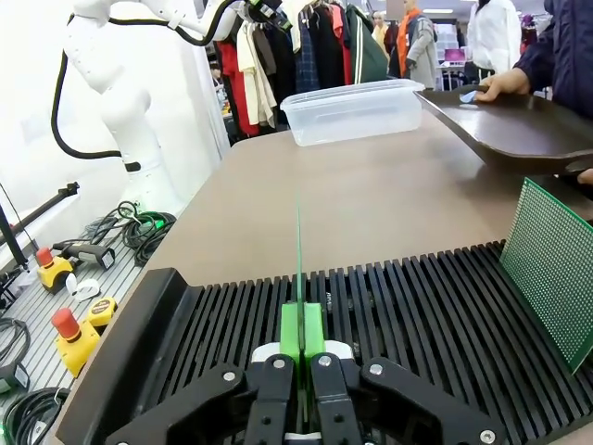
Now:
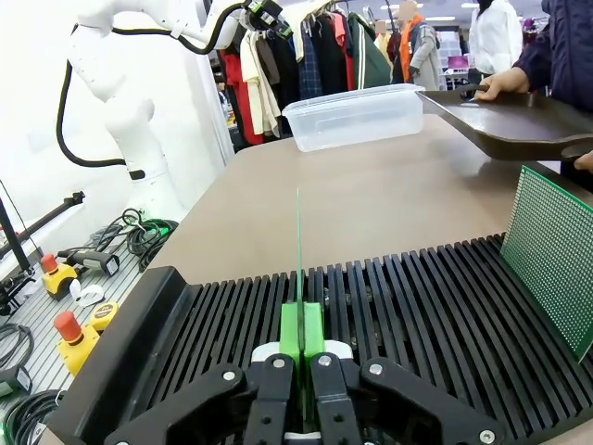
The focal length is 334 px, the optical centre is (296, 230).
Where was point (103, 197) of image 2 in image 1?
[97, 188]
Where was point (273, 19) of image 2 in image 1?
[273, 11]
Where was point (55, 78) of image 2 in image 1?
[49, 68]
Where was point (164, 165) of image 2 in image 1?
[160, 157]
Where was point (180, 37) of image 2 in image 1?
[177, 28]
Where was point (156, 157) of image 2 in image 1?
[151, 148]
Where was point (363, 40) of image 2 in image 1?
[361, 32]
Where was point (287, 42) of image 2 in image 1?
[285, 34]
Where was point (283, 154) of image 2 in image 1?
[280, 148]
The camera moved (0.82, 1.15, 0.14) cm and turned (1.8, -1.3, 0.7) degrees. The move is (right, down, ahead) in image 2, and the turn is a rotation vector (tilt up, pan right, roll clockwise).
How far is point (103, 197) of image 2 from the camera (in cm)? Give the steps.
Same point in image 1: (97, 188)
Lens distortion: too large to triangulate
Depth ~ 198.8 cm
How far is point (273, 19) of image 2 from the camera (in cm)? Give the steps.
Same point in image 1: (273, 11)
Lens distortion: too large to triangulate
Depth ~ 72.0 cm
